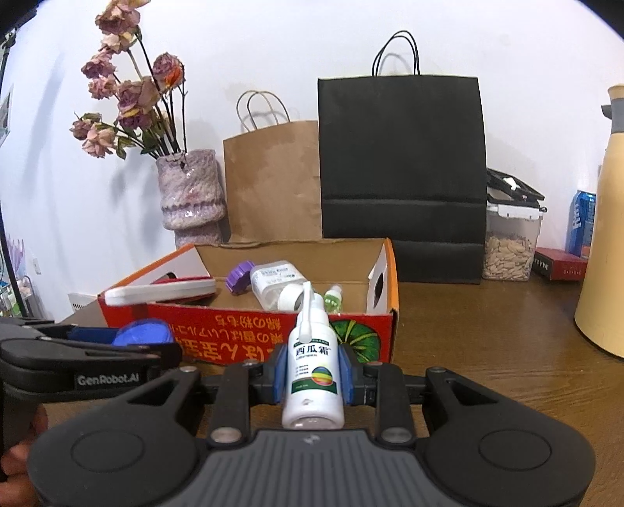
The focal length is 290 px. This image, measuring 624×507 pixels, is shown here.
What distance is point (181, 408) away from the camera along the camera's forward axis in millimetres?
65

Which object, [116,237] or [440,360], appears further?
[116,237]

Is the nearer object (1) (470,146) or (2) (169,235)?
(1) (470,146)

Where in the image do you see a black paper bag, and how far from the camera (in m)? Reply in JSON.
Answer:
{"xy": [401, 175], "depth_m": 0.384}

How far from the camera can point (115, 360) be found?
10.3cm

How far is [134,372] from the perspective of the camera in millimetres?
113

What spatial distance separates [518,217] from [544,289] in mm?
127

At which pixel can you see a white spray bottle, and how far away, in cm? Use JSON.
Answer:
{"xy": [313, 374], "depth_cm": 11.2}

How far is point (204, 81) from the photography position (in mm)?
492

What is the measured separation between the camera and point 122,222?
27.62 inches

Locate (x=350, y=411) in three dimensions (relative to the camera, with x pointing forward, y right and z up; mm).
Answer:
(195, 27, -94)

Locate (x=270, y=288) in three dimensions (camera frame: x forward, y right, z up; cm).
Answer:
(34.1, -5.1, -0.8)

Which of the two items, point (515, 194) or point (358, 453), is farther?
point (515, 194)

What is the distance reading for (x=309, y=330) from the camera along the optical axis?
0.454 feet

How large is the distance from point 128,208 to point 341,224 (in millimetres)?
625

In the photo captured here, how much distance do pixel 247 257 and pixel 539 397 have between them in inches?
17.15

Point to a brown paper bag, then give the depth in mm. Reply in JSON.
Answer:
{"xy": [273, 183], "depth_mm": 481}

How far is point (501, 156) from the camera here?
0.414m

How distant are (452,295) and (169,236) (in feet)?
2.124

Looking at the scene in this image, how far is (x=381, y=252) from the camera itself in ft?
1.302

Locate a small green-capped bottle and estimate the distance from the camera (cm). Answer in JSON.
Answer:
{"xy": [333, 298], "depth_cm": 33.0}
